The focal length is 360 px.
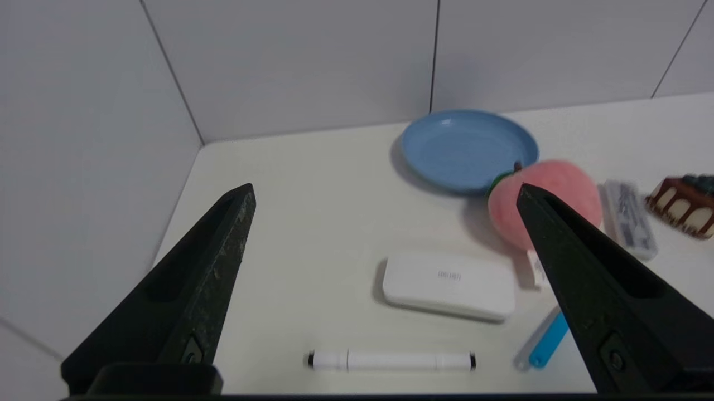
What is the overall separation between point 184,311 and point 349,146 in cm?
52.1

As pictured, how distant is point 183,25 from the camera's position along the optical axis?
49.1 centimetres

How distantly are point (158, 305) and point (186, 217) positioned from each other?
459mm

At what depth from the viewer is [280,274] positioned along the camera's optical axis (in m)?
0.41

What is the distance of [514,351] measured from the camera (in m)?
0.33

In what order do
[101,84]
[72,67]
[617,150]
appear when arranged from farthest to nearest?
[617,150] → [101,84] → [72,67]

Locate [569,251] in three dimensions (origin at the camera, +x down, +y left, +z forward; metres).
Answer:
(0.013, -0.055, 0.092)

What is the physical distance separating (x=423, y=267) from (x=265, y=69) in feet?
1.26

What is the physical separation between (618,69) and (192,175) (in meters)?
0.72

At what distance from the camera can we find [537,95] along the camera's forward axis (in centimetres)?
62.3

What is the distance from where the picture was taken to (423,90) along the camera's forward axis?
0.60 meters

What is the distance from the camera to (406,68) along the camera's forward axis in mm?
571

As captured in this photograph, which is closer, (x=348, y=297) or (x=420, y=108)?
(x=348, y=297)

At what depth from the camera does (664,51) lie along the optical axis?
0.59 m

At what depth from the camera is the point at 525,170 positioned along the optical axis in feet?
1.29

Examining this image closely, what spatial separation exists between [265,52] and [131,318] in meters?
0.53

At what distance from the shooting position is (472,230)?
434 millimetres

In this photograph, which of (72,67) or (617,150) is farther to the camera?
(617,150)

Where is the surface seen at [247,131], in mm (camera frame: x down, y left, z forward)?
(-123, 185, 614)

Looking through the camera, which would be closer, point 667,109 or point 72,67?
point 72,67

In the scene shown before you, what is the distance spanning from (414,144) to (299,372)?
0.36 m

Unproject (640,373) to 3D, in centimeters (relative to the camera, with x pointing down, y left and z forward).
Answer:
(3.3, -5.6, 7.0)

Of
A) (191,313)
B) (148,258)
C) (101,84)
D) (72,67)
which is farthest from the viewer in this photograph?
(148,258)
